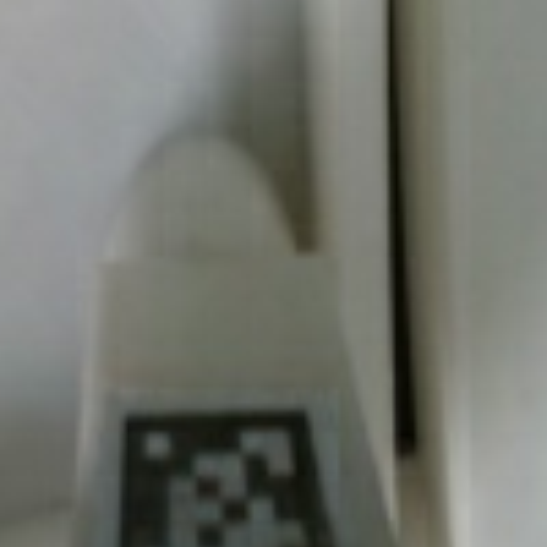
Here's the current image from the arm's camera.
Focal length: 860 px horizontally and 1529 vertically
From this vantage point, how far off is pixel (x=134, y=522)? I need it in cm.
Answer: 7.8 cm
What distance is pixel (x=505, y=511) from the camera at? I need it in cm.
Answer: 13.3 cm
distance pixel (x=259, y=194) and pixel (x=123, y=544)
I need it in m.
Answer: 0.056 m
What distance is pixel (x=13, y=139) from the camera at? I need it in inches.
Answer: 5.3 in
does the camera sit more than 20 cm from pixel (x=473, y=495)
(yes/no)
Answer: no
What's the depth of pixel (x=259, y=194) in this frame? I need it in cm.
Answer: 12.7 cm
